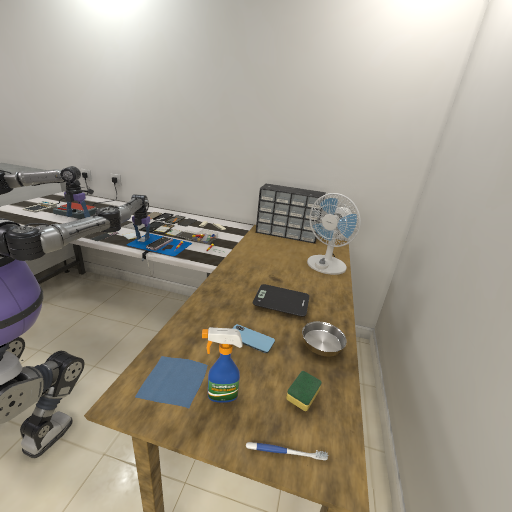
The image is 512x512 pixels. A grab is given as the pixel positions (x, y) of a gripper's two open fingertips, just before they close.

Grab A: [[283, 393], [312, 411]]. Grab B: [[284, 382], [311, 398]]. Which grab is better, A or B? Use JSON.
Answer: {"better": "A", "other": "finger_hits_object"}

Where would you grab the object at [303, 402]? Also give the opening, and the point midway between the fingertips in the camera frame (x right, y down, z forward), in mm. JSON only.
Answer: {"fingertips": [[290, 383], [317, 401]], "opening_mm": 86, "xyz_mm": [135, 383, 800]}

